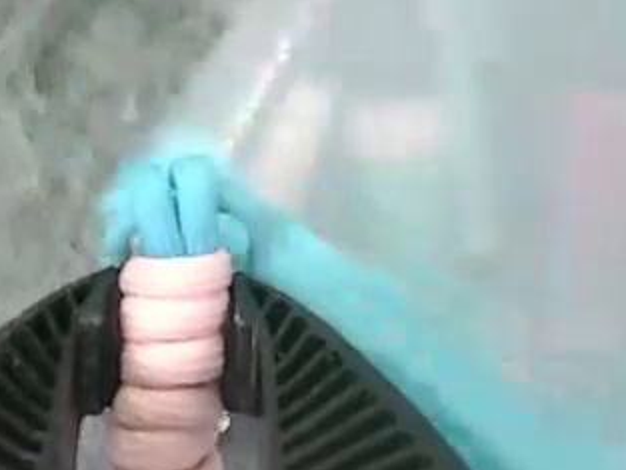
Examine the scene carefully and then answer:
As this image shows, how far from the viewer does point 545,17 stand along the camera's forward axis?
0.218 metres

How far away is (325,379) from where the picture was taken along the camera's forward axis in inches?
4.36

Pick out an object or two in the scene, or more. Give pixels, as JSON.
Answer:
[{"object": "teal cord", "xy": [169, 217]}]

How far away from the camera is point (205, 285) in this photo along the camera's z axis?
0.127 metres

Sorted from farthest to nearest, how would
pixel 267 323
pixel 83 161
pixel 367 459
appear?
pixel 83 161 → pixel 267 323 → pixel 367 459

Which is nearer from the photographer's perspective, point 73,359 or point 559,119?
point 73,359

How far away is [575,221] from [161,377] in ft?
0.417

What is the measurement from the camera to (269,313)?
0.125 m

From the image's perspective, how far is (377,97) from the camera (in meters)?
0.209

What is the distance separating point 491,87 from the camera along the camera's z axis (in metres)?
0.213

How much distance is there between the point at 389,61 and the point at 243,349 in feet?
0.356

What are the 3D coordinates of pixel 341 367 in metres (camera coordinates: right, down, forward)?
(0.003, 0.016, 0.113)

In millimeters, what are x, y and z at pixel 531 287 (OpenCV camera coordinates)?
(50, 12, 215)

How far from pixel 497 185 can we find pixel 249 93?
61 mm

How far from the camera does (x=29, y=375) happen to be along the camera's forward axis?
0.347ft

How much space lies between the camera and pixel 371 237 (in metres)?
0.207

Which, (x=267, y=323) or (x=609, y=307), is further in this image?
(x=609, y=307)

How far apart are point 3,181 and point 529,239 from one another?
121mm
